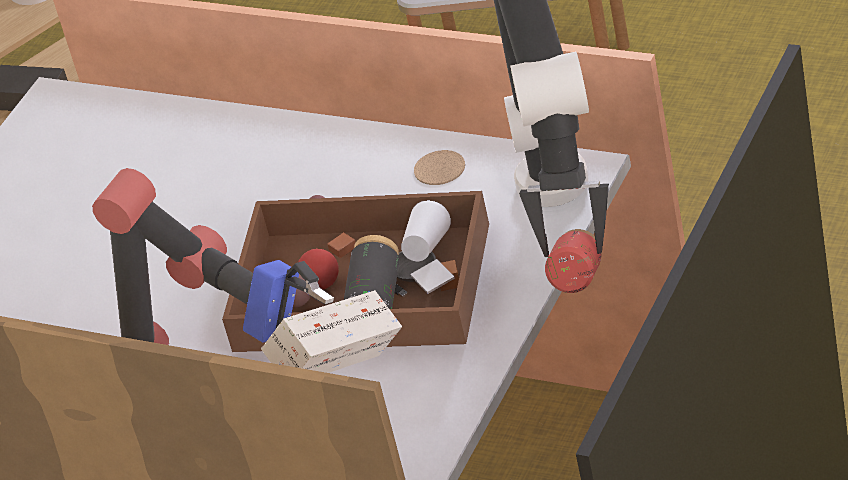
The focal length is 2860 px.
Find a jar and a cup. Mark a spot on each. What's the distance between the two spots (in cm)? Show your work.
Jar: at (373, 268), depth ~ 473.1 cm
Cup: at (425, 229), depth ~ 479.3 cm
Offset in the image plane ~ 10.8 cm
Depth offset = 479.3 - 473.1 = 6.2 cm
Distance = sqrt(offset in the image plane**2 + depth offset**2) = sqrt(10.8**2 + 6.2**2) = 12.5 cm
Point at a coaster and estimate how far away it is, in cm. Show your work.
Pixel: (439, 167)
Edge pixels: (414, 167), (464, 167)
Apparent size = 464 - 414 = 50 px
True size ~ 9.0 cm
Depth = focal length * true size / apparent size = 2860 * 9.0 / 50 = 514.8 cm
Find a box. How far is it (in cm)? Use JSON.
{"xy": [333, 335], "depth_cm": 435.2}
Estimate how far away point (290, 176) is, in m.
5.110
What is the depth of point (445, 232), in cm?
486.1
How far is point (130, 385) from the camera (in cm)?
438.0
